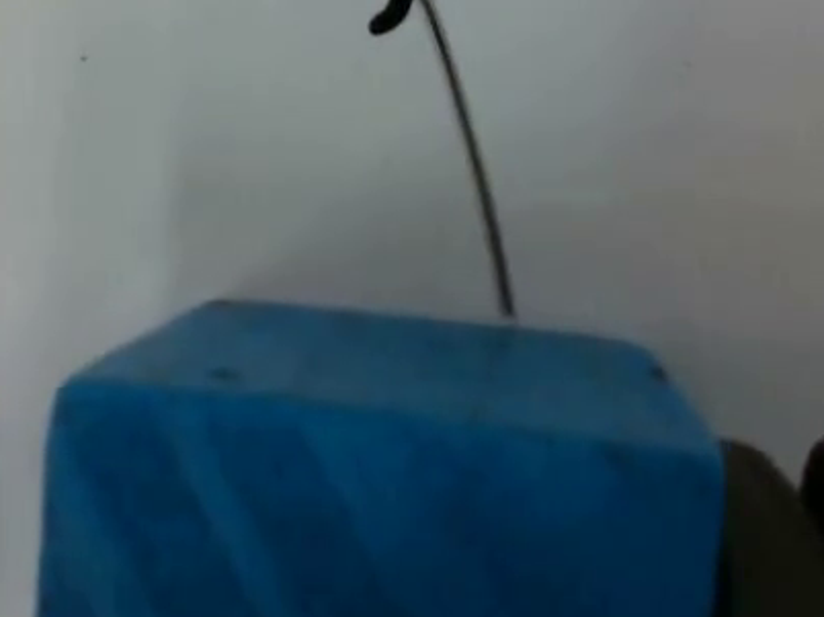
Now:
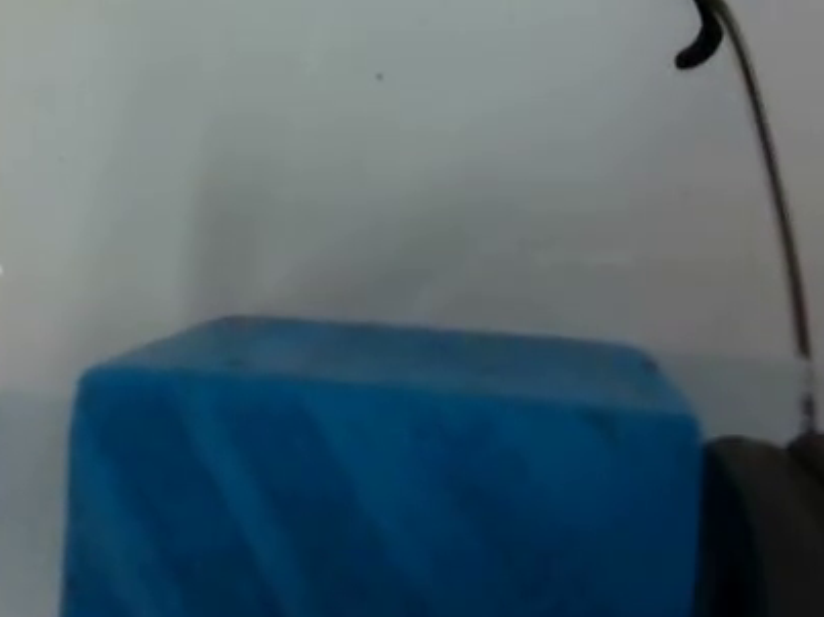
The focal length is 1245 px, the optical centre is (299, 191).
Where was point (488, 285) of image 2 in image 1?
[208, 263]
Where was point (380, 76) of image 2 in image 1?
[89, 59]
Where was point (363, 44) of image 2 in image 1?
[71, 26]
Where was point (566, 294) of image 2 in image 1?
[283, 267]
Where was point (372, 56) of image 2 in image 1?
[79, 39]
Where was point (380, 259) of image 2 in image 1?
[101, 243]
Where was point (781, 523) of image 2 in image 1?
on the gripper
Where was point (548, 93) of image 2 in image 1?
[253, 66]
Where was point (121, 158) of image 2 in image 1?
out of view
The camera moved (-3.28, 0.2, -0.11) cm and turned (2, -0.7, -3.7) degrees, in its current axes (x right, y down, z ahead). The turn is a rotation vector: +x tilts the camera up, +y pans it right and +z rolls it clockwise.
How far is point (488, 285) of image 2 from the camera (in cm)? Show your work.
Match in image 1: (208, 263)
Lens distortion: small
Without the rotation = (208, 263) rotated by (-2, 0.7, 3.7) degrees = (217, 301)
Disparity in x = 217 - 488 = -271 px
Pixels from centre = 217 - 299 = -82 px
Depth = (focal length * move right - pixels from centre * move ahead) / disparity = (1245 * (-3.28) - (-82) * (-0.11)) / (-271) = (-4083.6 - 9.02) / (-271) = -4092.62 / (-271) = 15.1 cm
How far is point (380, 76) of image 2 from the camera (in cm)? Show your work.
Match in image 1: (89, 59)
Lens distortion: small
Without the rotation = (89, 59) rotated by (-2, 0.7, 3.7) degrees = (113, 90)
Disparity in x = 113 - 380 = -267 px
Pixels from centre = 113 - 299 = -186 px
Depth = (focal length * move right - pixels from centre * move ahead) / disparity = (1245 * (-3.28) - (-186) * (-0.11)) / (-267) = (-4083.6 - 20.46) / (-267) = -4104.06 / (-267) = 15.4 cm
